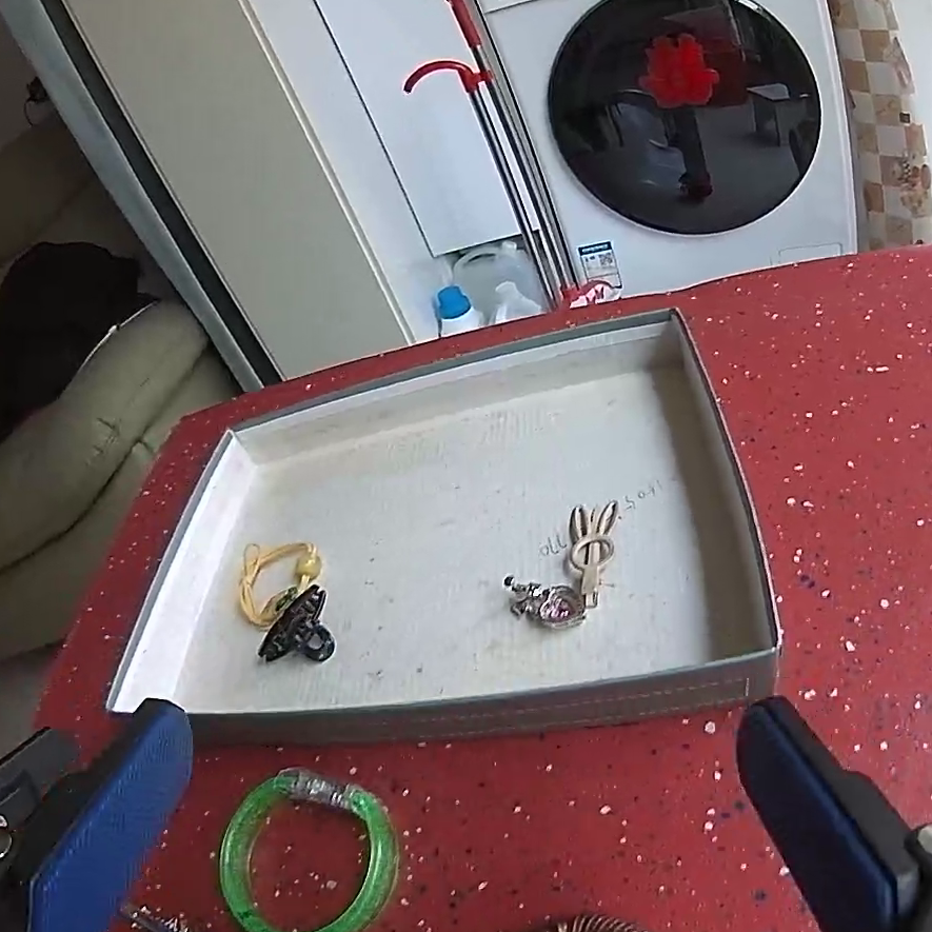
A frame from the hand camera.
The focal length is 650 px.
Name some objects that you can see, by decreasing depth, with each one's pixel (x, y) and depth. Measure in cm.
- white shallow box: [418, 492], 34.2 cm
- yellow hair tie: [309, 568], 31.8 cm
- black hair claw clip: [297, 628], 28.4 cm
- beige bunny hair clip: [591, 549], 26.9 cm
- silver hair clip: [555, 607], 25.6 cm
- silver hair clip: [305, 786], 23.2 cm

